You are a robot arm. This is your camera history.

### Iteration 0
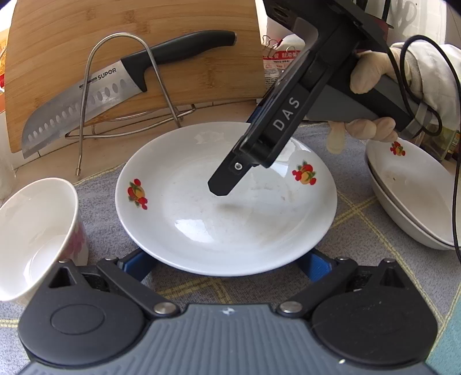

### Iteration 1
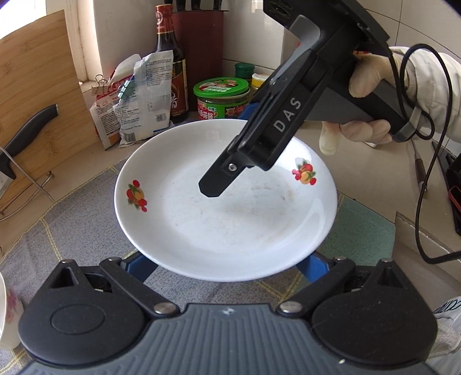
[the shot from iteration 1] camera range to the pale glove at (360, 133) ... 14.3 cm
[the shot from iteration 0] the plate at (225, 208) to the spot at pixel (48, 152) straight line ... 30.4 cm
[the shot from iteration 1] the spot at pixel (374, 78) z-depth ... 10.8 cm
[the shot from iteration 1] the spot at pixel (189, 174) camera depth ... 18.1 cm
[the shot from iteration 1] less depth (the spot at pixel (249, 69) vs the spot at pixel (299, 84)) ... the spot at pixel (299, 84)
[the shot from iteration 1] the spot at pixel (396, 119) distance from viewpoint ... 13.3 cm
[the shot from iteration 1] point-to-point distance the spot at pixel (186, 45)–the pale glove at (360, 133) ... 35.0 cm
